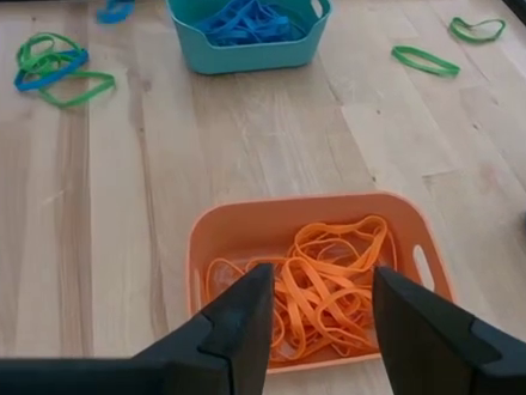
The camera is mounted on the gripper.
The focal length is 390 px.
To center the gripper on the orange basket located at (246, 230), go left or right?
left
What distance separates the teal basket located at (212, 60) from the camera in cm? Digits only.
36.8
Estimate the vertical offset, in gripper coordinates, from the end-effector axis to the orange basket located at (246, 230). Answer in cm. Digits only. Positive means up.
-4.8
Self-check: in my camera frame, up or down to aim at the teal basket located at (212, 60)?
up
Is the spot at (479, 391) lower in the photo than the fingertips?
yes
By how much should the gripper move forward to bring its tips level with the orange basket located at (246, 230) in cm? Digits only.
14.8
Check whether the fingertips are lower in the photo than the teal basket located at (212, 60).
yes
